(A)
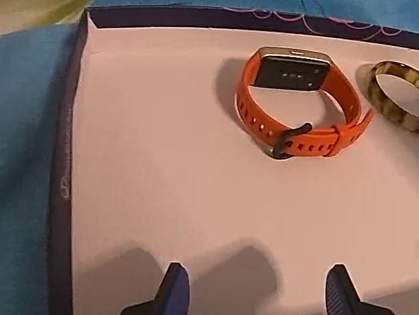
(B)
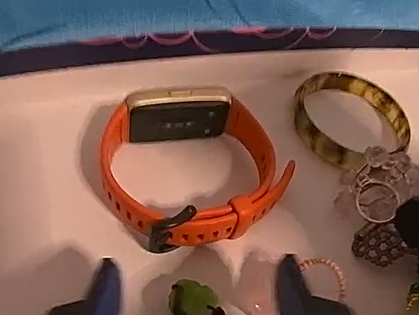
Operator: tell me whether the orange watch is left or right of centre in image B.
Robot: left
